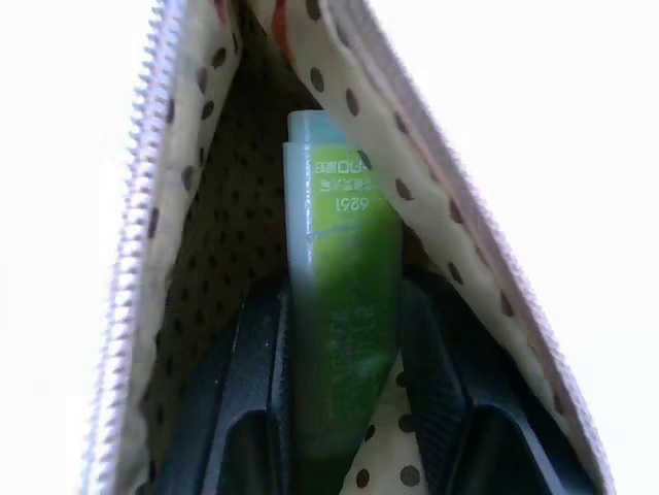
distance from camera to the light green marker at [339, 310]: 80 millimetres.
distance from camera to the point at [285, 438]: 64 millimetres.
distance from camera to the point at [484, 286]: 61 millimetres.
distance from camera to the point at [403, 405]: 81 millimetres.
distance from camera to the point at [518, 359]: 60 millimetres.
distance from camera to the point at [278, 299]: 72 millimetres.
